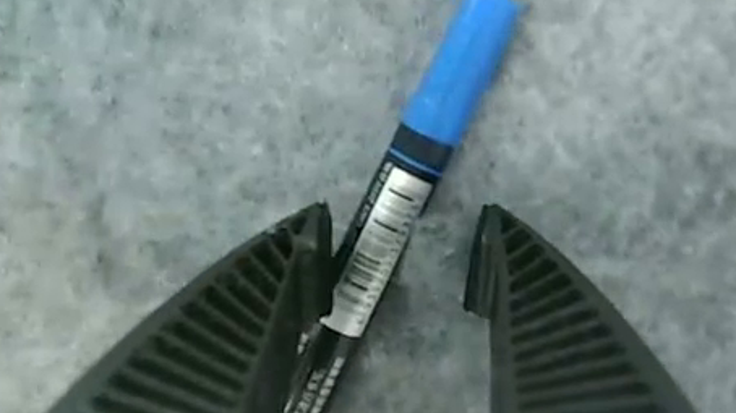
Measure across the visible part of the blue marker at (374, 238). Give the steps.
Real span ~ 1.0 cm
Endpoints: (351, 227), (403, 253)
Span in pixels = sqrt((403 - 351)**2 + (253 - 227)**2) = 58 px
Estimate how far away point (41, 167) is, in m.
0.13
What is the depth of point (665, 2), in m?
0.12
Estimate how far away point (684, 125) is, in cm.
11.5
